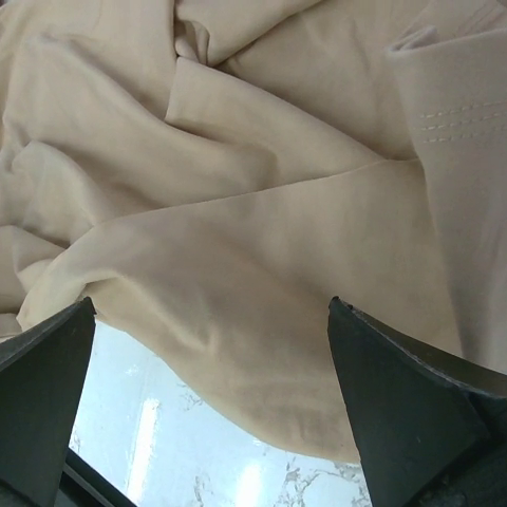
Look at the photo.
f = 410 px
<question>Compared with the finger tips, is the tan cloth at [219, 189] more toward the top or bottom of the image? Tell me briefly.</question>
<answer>The tan cloth at [219, 189] is nearer the top of the image than the finger tips.</answer>
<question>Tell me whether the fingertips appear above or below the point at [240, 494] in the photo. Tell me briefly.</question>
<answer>In the photo, the fingertips are above the point at [240, 494].</answer>
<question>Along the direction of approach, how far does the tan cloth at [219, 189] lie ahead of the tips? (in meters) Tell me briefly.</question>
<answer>The approach depth from the fingertips to the tan cloth at [219, 189] is about 0.101 meters.</answer>
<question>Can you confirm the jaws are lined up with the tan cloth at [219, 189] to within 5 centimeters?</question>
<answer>Yes.</answer>
